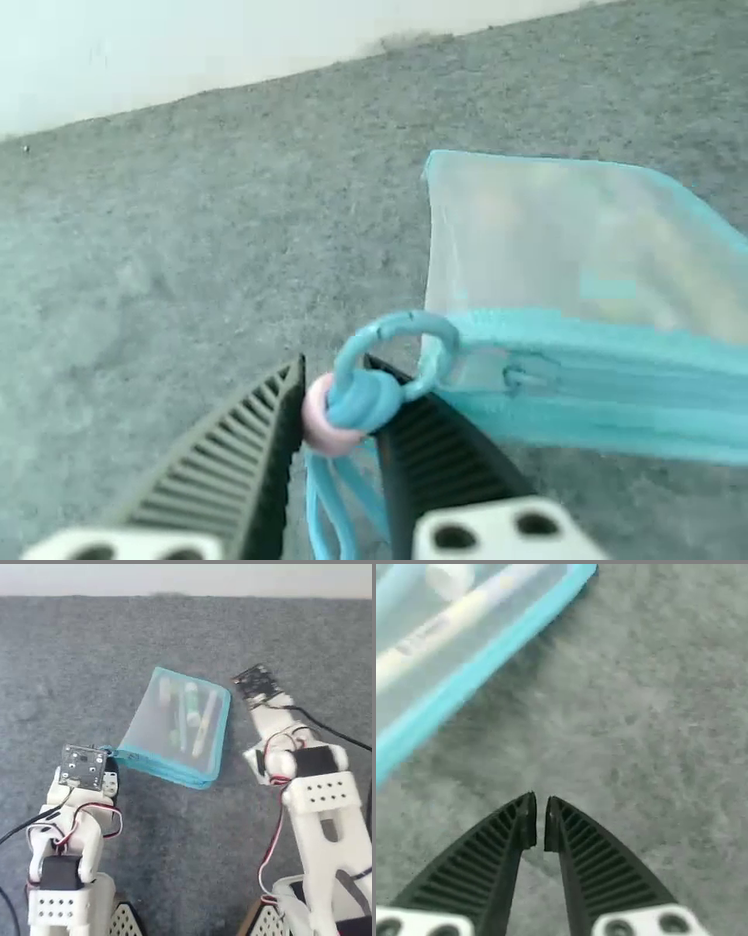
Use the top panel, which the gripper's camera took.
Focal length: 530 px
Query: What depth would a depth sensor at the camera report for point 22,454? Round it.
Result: 9 inches
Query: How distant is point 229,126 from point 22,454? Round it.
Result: 10 inches
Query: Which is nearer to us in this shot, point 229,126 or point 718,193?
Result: point 718,193
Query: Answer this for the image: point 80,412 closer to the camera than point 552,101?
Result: yes
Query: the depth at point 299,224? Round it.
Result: 12 inches
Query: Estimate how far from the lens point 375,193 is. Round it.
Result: 13 inches
